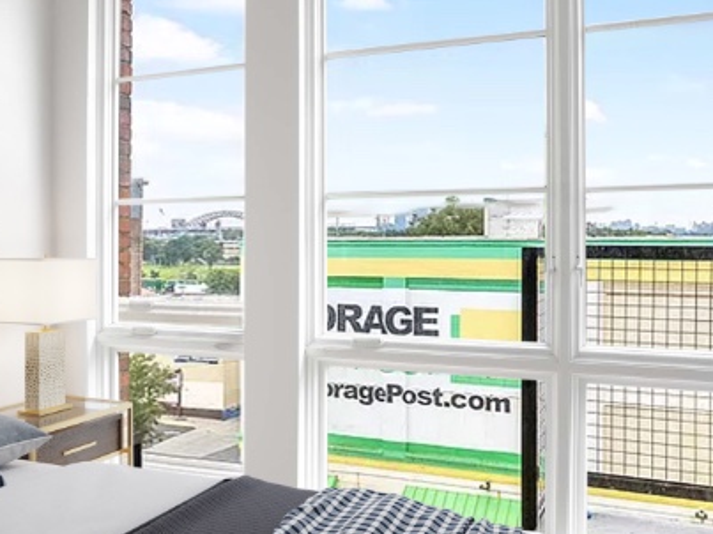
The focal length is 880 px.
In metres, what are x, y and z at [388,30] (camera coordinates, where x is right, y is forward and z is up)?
(0.10, 3.32, 0.88)

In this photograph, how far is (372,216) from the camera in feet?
10.9

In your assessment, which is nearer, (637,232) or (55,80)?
(637,232)

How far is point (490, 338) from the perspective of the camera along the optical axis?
126 inches

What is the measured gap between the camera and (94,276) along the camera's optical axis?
10.7 feet

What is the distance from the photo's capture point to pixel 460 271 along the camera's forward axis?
323cm

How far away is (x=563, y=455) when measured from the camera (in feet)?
10.2

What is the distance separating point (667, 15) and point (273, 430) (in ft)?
6.46

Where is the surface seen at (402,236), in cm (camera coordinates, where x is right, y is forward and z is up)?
(15, 329, 11)

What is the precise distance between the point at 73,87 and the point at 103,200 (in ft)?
1.63

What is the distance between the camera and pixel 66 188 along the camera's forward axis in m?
3.59

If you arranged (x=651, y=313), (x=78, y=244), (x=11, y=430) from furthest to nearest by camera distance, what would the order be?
(x=78, y=244) > (x=651, y=313) > (x=11, y=430)

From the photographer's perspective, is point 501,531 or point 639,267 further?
point 639,267

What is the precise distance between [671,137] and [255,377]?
1649 millimetres

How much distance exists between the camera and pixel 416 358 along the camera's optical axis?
3.25 m

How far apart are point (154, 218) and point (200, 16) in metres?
0.85

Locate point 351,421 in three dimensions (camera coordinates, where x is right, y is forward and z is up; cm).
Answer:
(-4, 339, -59)

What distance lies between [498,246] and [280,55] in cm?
106

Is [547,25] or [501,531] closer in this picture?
[501,531]

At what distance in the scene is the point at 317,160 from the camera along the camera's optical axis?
338 cm

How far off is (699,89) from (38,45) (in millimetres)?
2469

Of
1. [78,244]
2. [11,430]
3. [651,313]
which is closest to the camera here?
[11,430]

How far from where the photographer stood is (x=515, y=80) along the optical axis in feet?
10.4
